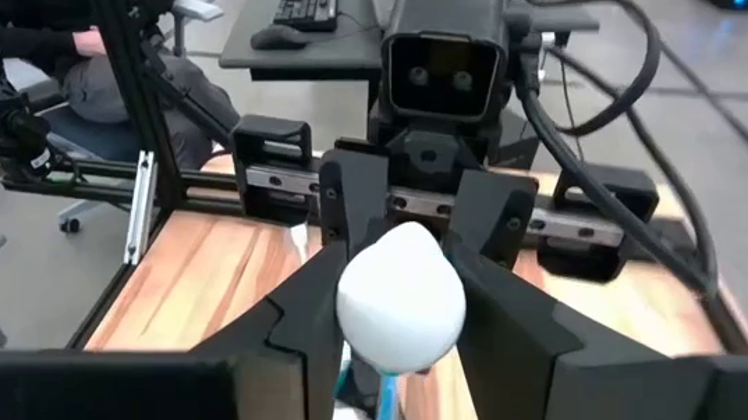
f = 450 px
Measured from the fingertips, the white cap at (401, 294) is 31 millimetres away.
